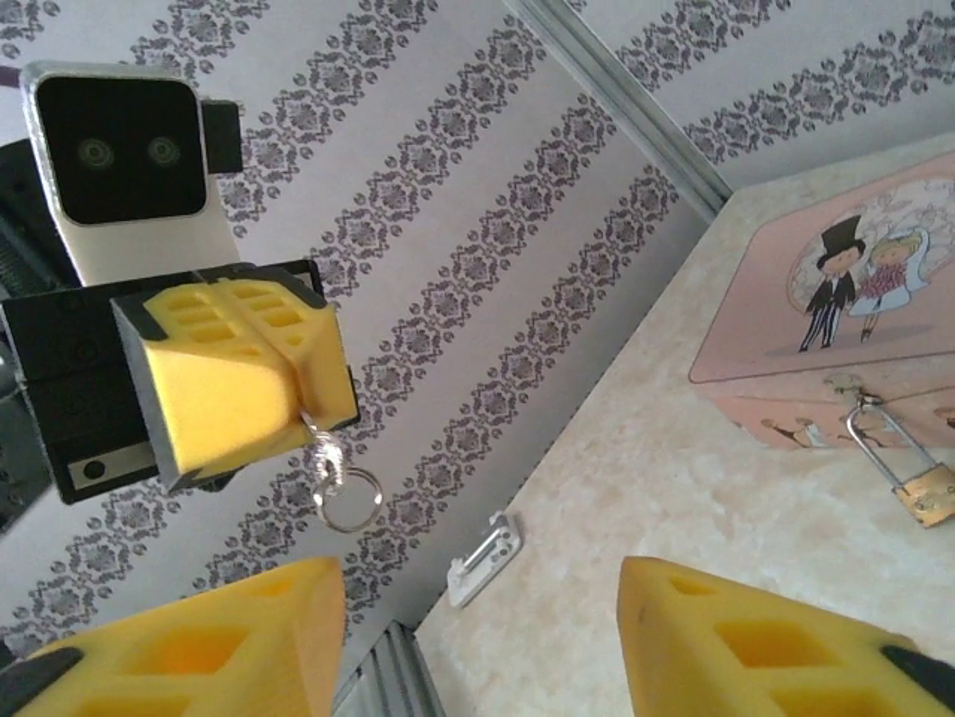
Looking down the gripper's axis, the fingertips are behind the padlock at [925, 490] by 19.1 centimetres.
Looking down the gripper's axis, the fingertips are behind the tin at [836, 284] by 30.2 centimetres.
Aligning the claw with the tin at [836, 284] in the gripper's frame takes 23.9 centimetres right and 4.8 centimetres down.
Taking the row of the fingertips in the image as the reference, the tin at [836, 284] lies above it.
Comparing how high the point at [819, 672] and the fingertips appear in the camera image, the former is lower.
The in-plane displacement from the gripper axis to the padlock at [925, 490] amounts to 25.0 centimetres right and 13.1 centimetres down.
